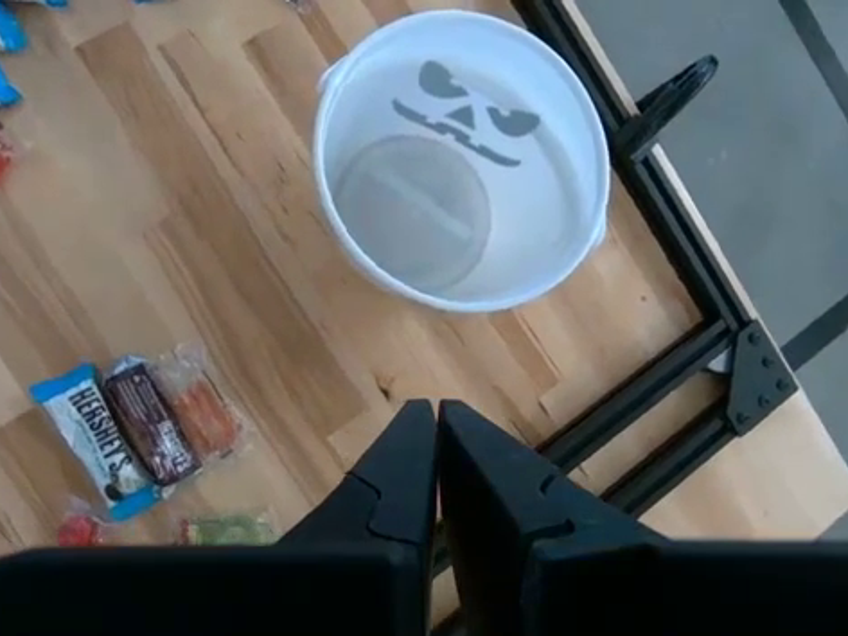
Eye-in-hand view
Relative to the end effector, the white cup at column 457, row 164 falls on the right.
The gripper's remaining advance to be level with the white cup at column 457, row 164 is 314mm.
